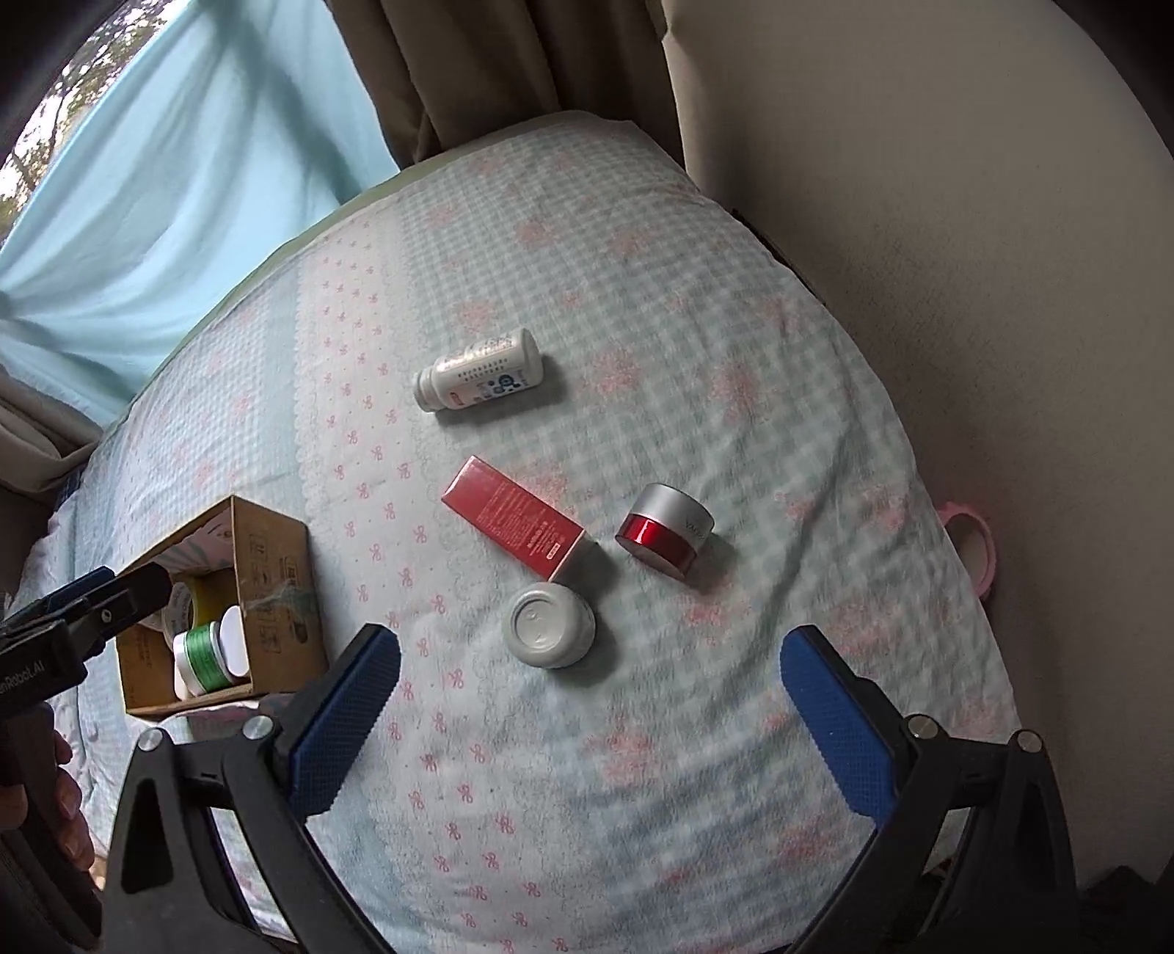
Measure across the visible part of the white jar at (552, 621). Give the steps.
Real size ≈ 5.4 cm
Edge pixels: (539, 667), (563, 585)
Apparent size = √((563 − 539)² + (667 − 585)²) = 85 px
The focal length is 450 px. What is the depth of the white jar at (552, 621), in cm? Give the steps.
Distance from the camera = focal length × real size ÷ apparent size = 450 × 5.4 ÷ 85 = 28.6 cm
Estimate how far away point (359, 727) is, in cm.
8.7
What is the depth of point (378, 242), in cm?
48.5
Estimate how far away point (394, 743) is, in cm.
30.4
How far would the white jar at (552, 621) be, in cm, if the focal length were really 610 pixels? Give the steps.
Distance from the camera = focal length × real size ÷ apparent size = 610 × 5.4 ÷ 85 = 38.8 cm
